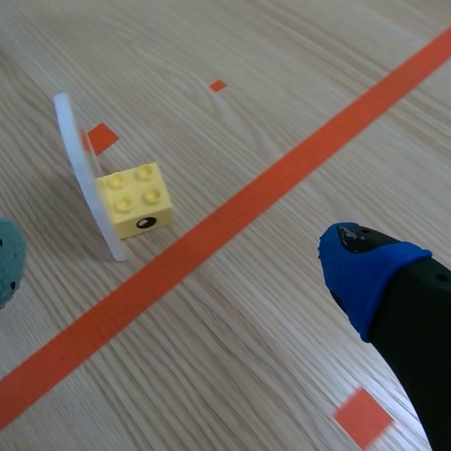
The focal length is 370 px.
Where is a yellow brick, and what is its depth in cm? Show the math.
Pixel: (134, 194)
Opposite edges: (125, 170), (145, 231)
Apparent span = √((145 − 125)² + (231 − 170)²) = 64 px
True span ≈ 3.5 cm
Distance = focal length × true span ÷ apparent span = 370 × 3.5 ÷ 64 = 20.2 cm
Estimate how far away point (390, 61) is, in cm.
26.3
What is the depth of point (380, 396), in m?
0.17
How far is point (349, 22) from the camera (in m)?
0.28
